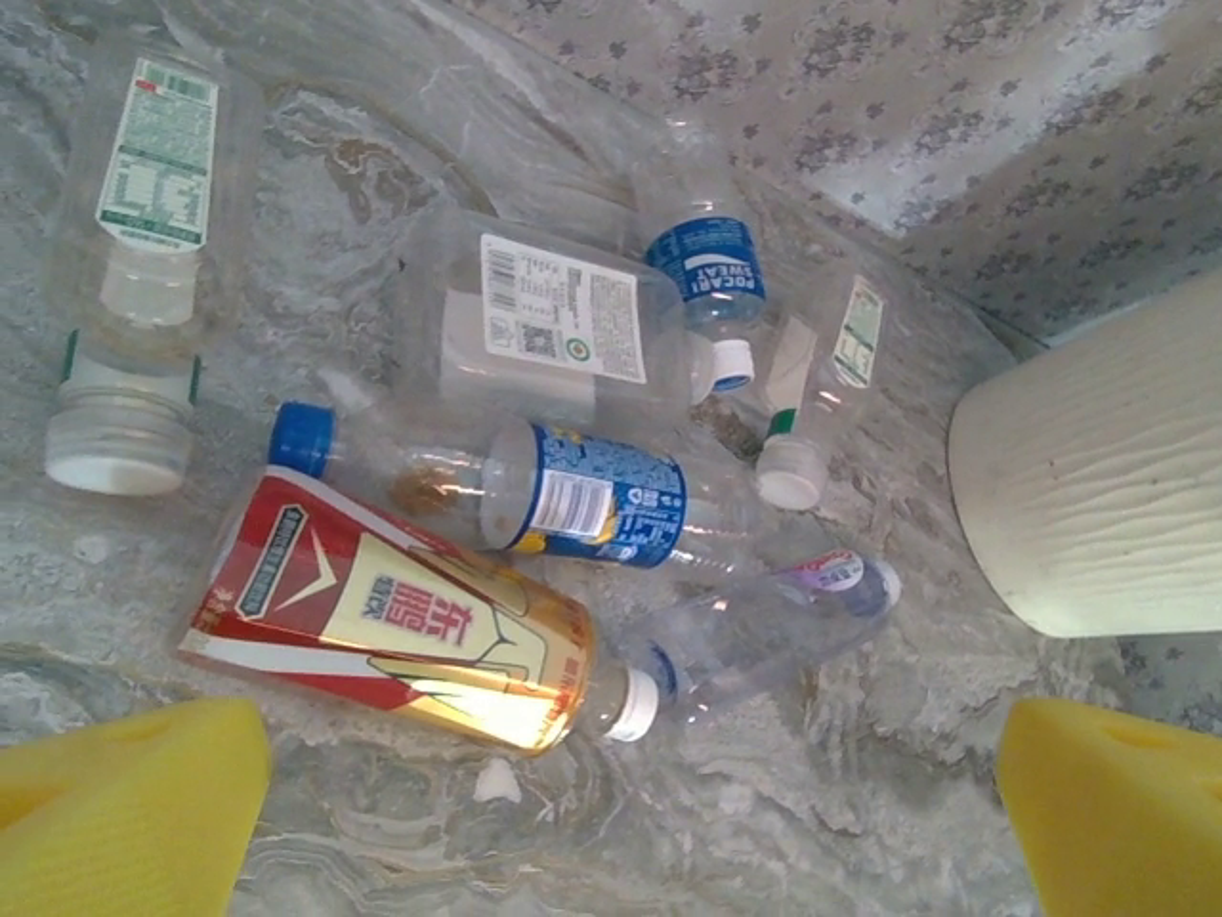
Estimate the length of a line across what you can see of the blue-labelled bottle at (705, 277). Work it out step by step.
Physical size ≈ 16.6 cm
Edge pixels: (670, 119), (731, 389)
Apparent size = √((731 − 670)² + (389 − 119)²) = 277 px
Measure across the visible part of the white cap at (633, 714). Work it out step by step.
Physical size ≈ 2.9 cm
Edge pixels: (625, 742), (647, 674)
Apparent size = √((647 − 625)² + (742 − 674)²) = 71 px
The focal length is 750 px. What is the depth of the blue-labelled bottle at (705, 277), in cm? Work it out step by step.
Distance = focal length × physical size ÷ apparent size = 750 × 16.6 ÷ 277 = 44.9 cm
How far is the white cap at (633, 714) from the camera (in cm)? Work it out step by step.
Distance = focal length × physical size ÷ apparent size = 750 × 2.9 ÷ 71 = 30.6 cm
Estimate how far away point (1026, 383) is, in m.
0.56
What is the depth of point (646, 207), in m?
0.45
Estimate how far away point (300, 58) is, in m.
0.37
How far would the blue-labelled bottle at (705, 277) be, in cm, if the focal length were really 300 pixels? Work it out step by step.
Distance = focal length × physical size ÷ apparent size = 300 × 16.6 ÷ 277 = 18.0 cm
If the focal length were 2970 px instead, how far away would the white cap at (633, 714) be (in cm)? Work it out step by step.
Distance = focal length × physical size ÷ apparent size = 2970 × 2.9 ÷ 71 = 121.3 cm
